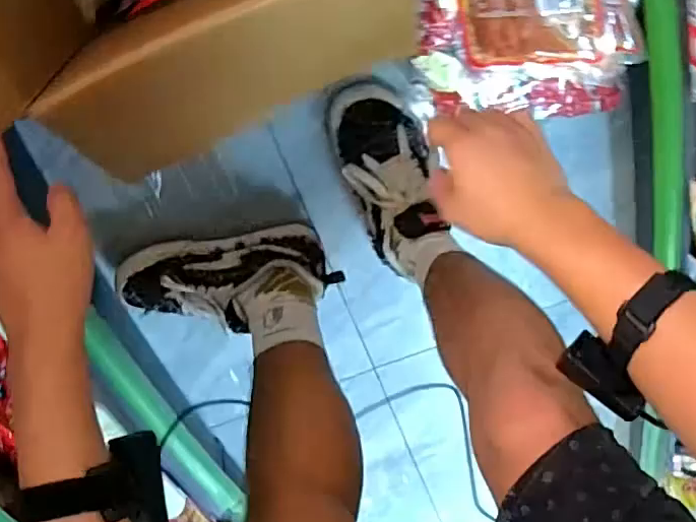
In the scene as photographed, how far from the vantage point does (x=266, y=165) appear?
801mm

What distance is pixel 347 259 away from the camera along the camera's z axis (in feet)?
3.04

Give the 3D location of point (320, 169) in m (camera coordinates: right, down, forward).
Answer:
(-0.037, -0.123, 0.825)

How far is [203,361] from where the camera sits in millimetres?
955

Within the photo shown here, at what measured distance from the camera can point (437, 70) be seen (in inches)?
27.02

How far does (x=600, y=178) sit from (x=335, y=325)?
20.33 inches

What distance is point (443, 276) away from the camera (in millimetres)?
671

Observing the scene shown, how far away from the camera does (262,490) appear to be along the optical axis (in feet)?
1.82

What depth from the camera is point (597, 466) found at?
1.332ft

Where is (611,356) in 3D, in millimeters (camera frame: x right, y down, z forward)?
(175, 59, 387)

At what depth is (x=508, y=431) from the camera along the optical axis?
1.424 feet

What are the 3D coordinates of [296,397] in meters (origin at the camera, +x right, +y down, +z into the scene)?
(-0.053, 0.139, 0.628)

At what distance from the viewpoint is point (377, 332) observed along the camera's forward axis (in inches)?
40.59
